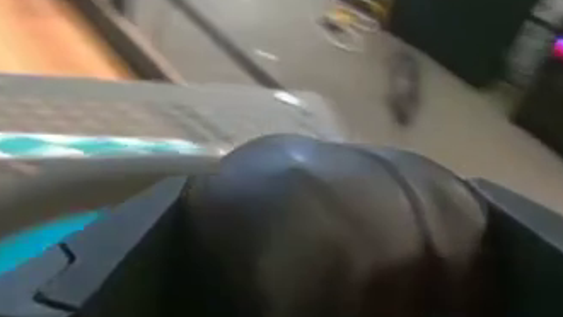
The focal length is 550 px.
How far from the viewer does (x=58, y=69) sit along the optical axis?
54.9cm

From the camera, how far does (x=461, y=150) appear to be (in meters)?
2.094

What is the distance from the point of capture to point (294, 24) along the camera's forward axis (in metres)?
2.455

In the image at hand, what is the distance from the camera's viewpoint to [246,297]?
7.8 cm

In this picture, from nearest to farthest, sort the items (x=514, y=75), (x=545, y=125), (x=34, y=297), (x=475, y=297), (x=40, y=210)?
1. (x=34, y=297)
2. (x=475, y=297)
3. (x=40, y=210)
4. (x=545, y=125)
5. (x=514, y=75)

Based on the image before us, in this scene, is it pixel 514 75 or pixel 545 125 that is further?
pixel 514 75

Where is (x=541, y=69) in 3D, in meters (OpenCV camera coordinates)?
(1.050, -0.362, 2.193)

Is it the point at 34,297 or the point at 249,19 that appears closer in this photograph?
the point at 34,297

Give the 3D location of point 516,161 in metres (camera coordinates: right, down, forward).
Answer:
(0.905, 0.007, 2.133)

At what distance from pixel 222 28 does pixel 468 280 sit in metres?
2.285

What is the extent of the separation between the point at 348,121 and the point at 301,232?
1978 millimetres

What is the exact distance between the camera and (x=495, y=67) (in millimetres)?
2339

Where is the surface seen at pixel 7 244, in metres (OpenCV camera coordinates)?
(-0.077, 0.024, 0.158)

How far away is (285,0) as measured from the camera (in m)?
2.592

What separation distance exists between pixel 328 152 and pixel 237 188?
0.015 metres

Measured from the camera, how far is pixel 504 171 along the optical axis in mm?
2069

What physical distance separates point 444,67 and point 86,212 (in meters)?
2.486

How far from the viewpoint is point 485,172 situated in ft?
6.658

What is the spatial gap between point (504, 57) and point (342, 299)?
2456 mm

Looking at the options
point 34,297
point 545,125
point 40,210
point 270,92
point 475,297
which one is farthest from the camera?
point 545,125

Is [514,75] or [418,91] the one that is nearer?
[418,91]

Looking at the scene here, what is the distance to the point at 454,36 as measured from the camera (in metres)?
2.396

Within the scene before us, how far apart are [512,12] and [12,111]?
2.280m
